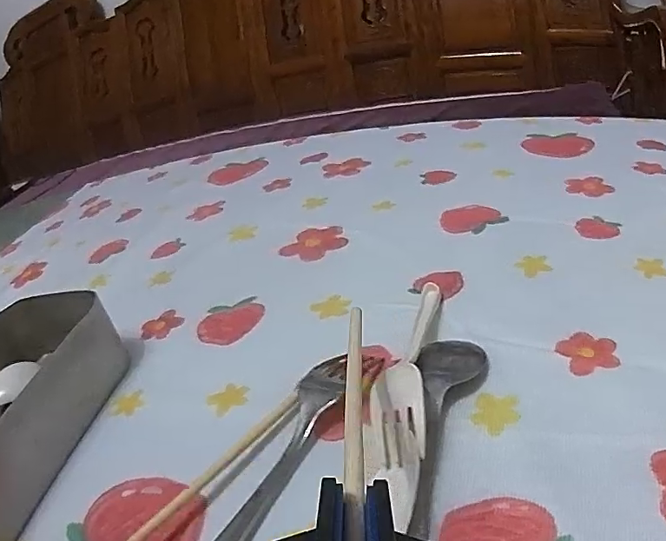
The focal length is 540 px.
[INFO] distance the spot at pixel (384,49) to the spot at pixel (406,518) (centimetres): 124.8
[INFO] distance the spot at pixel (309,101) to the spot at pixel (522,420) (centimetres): 125.0
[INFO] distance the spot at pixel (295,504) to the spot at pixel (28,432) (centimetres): 16.1
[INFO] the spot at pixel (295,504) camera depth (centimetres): 22.0
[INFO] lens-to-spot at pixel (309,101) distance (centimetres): 135.9
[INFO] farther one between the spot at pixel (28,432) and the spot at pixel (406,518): spot at pixel (28,432)
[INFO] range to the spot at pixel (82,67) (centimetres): 160.0
